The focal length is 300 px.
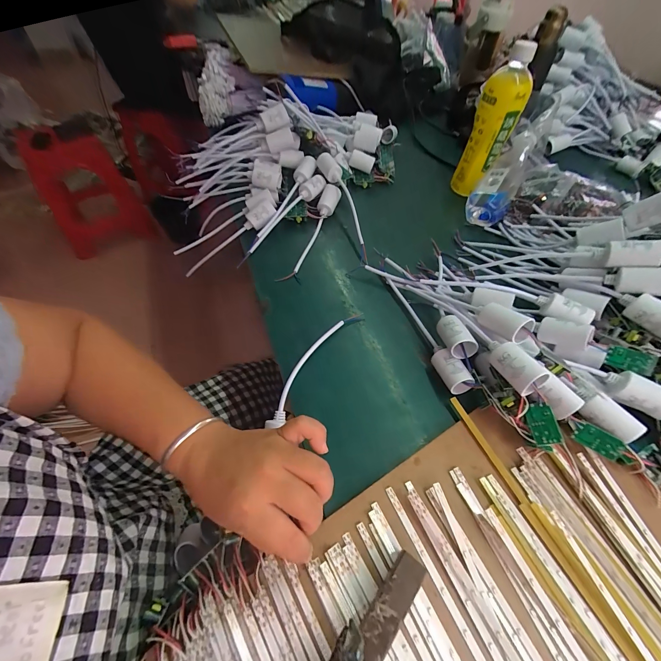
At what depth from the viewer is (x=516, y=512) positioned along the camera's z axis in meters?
0.257

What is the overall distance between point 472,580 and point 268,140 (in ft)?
2.146

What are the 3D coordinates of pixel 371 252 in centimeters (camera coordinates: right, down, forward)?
(9.1, -17.2, 67.4)

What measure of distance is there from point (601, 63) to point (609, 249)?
55.5 centimetres

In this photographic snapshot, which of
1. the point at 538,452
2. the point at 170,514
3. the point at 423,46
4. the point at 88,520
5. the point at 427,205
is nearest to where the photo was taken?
the point at 88,520

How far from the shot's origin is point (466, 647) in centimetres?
21.2

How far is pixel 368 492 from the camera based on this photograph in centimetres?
26.6

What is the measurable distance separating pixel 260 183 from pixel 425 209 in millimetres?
324

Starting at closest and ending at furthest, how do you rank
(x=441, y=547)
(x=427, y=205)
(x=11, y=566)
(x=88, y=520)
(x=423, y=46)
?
(x=11, y=566) → (x=88, y=520) → (x=441, y=547) → (x=427, y=205) → (x=423, y=46)

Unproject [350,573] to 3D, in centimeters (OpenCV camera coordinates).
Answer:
(1.5, 18.7, 23.4)

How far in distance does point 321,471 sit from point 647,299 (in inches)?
14.08

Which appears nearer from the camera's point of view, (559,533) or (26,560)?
(26,560)

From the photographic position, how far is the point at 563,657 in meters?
0.209

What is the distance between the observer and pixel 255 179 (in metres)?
0.514

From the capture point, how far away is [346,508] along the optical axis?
0.259 metres

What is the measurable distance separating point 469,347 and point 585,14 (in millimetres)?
787

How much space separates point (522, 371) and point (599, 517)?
13.5cm

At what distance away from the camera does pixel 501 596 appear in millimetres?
226

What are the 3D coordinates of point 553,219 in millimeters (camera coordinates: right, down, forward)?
(333, -167, 455)

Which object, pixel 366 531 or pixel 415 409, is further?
pixel 415 409

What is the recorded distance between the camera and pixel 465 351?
0.319m

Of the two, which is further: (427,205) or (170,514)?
(427,205)

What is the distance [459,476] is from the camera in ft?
0.898
